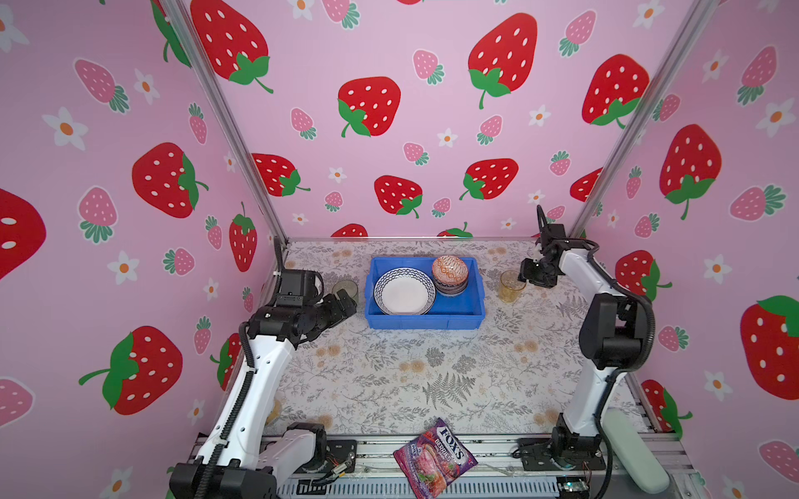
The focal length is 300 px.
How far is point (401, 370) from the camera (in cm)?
90.2
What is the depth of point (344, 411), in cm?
83.0
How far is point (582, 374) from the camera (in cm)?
61.9
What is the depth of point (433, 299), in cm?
100.4
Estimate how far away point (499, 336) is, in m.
0.972
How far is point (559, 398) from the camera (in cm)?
85.2
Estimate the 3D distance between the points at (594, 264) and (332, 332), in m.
0.755
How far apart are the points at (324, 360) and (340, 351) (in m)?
0.052
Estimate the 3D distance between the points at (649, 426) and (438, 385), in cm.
57.8
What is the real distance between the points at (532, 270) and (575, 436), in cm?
42.5
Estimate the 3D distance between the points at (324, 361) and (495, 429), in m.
0.517
